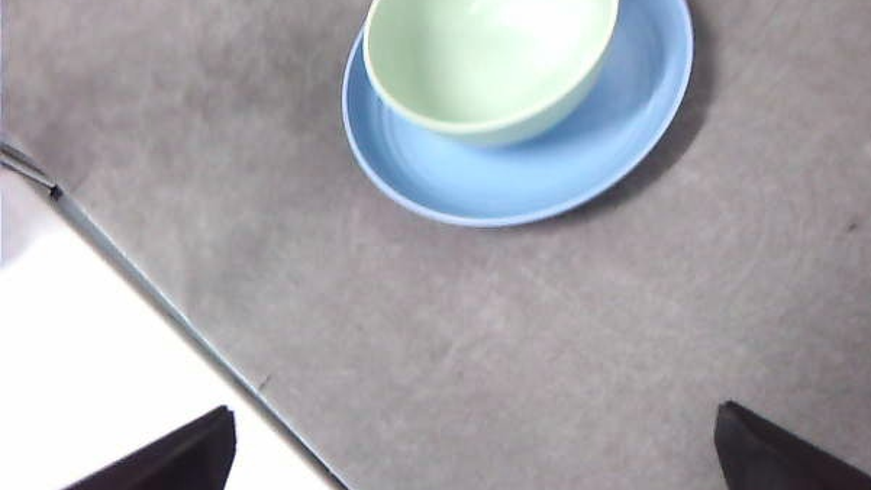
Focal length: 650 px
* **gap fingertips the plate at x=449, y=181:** 27cm
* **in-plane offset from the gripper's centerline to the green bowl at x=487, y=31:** right: 1cm, up: 6cm
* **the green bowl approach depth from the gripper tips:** 32cm
